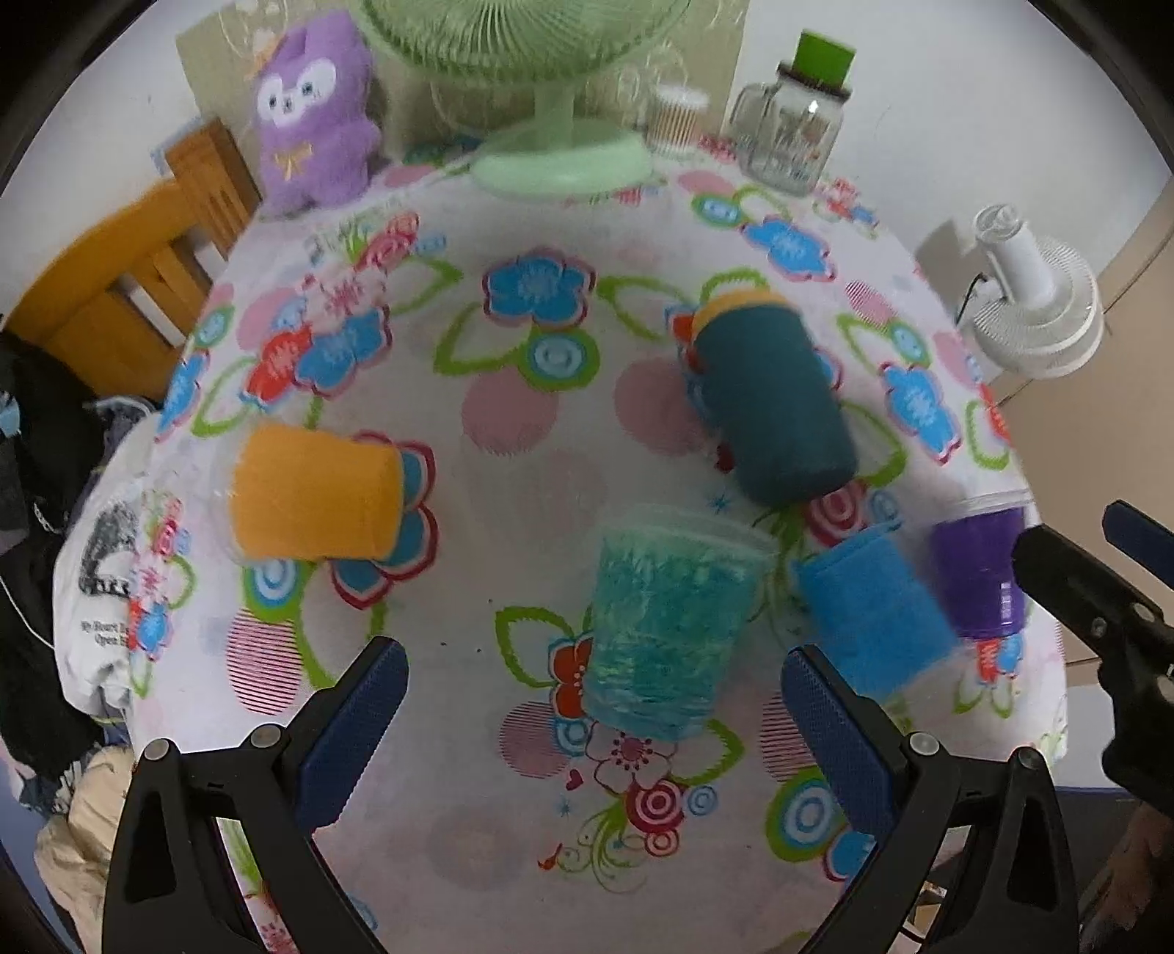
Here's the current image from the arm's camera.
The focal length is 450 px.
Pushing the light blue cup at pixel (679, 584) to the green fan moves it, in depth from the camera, farther
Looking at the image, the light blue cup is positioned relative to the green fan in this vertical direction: down.
